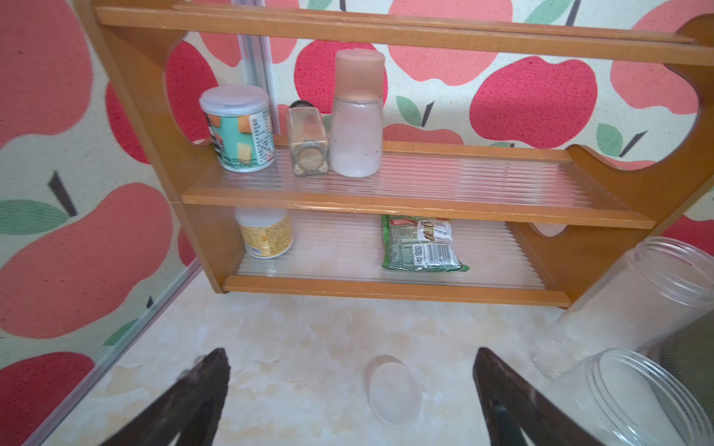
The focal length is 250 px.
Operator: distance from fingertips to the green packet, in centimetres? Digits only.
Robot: 30.2
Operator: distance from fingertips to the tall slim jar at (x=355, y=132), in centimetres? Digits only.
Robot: 21.3
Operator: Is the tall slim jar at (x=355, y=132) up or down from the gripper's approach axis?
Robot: up
